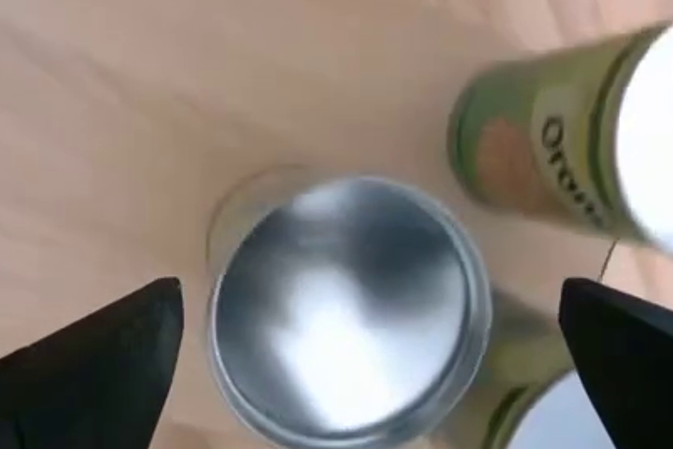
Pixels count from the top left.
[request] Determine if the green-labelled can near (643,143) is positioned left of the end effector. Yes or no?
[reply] No.
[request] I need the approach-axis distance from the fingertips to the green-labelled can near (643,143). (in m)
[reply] About 0.040 m.
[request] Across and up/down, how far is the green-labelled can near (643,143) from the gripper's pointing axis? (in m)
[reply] Right: 0.070 m; up: 0.022 m.
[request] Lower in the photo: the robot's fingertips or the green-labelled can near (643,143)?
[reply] The robot's fingertips.
